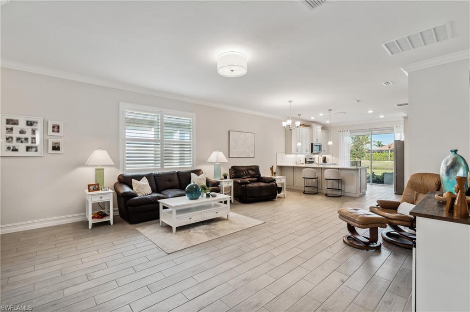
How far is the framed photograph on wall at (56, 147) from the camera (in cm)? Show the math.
Opposite edges: (47, 146), (63, 146)
True size ≈ 28.3 cm
Size in pixels = 63 − 47 = 16 px
Focal length ≈ 220 px
Distance = focal length × true size ÷ size in pixels = 220 × 28.3 ÷ 16 = 389.1 cm
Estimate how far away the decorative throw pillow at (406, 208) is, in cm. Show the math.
Opposite edges: (397, 212), (415, 205)
True size ≈ 27.7 cm
Size in pixels = √((415 − 397)² + (212 − 205)²) = 19 px
Distance = focal length × true size ÷ size in pixels = 220 × 27.7 ÷ 19 = 320.7 cm
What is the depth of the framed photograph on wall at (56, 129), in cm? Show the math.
Opposite edges: (47, 128), (63, 128)
True size ≈ 28.4 cm
Size in pixels = 63 − 47 = 16 px
Distance = focal length × true size ÷ size in pixels = 220 × 28.4 ÷ 16 = 390.5 cm
